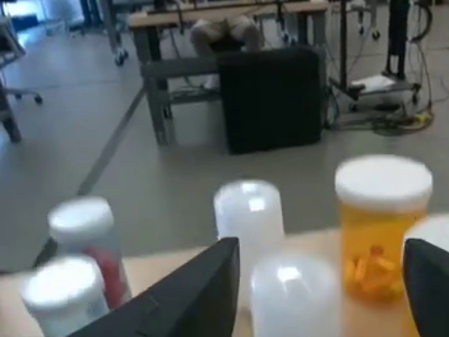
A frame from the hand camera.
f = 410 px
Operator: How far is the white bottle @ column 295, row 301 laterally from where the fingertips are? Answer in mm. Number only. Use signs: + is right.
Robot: -7
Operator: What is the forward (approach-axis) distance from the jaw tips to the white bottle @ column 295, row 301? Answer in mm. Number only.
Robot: 21
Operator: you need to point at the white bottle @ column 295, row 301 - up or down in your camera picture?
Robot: down
